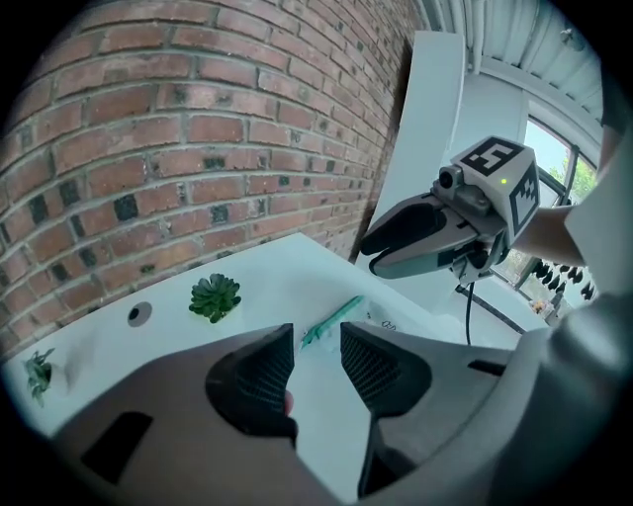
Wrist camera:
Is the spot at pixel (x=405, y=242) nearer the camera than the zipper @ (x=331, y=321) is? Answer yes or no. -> yes
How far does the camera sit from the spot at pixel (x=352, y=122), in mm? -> 424 mm
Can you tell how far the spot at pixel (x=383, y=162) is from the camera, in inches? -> 29.4 in
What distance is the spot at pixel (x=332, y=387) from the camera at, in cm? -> 16.2 cm
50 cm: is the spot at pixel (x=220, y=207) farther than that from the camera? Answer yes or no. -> no
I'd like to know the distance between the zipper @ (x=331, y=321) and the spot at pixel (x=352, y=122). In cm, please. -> 61.8 cm
